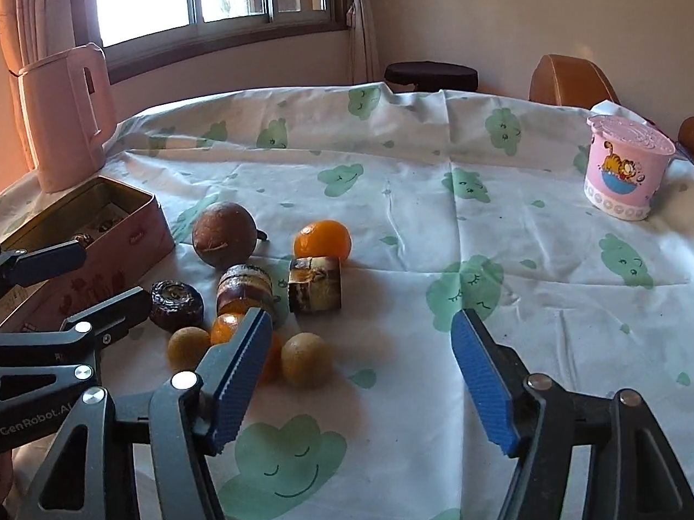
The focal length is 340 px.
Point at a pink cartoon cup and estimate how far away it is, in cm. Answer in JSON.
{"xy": [630, 154], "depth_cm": 22.8}
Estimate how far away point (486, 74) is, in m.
2.094
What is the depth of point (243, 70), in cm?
148.5
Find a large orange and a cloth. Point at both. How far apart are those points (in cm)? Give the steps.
Large orange: at (327, 237), depth ≈ 21.2 cm
Cloth: at (460, 201), depth ≈ 28.7 cm
Difference across the image ≈ 11.3 cm
Depth difference = 28.7 - 21.2 = 7.5 cm
Total distance = √(difference across the image² + depth difference²) = √(11.3² + 7.5²) = 13.6 cm
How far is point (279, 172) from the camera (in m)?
0.353
